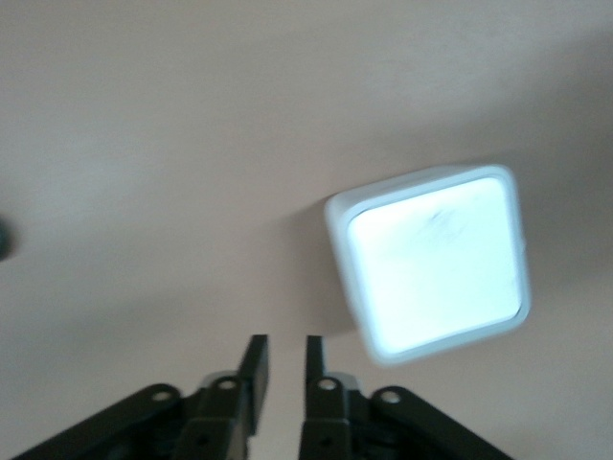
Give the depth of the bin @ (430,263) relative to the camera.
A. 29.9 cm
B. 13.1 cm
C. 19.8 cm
A
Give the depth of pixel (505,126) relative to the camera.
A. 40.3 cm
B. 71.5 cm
A
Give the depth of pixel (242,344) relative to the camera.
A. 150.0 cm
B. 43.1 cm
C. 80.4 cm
B
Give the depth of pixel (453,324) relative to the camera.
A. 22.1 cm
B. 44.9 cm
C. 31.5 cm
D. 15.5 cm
C
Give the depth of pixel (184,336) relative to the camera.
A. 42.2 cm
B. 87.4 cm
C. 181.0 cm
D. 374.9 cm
A
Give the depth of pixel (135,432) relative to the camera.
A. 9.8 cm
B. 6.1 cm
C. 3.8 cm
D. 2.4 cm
A
